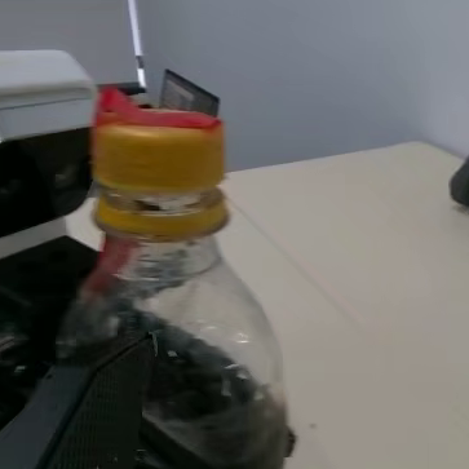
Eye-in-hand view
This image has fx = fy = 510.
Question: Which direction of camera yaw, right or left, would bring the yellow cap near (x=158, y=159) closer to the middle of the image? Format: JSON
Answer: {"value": "left"}

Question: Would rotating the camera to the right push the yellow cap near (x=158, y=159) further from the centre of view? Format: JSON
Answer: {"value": "yes"}

